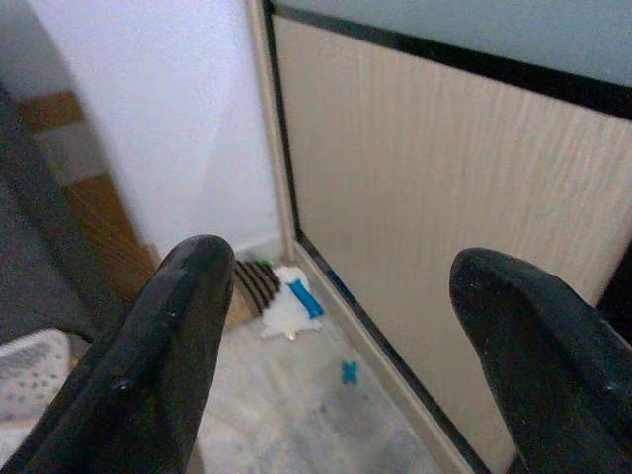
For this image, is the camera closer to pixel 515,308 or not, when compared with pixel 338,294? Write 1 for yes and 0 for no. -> 1
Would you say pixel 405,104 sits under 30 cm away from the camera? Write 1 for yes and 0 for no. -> 0
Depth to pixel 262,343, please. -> roughly 106.7 cm
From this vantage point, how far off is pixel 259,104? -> roughly 103.2 cm
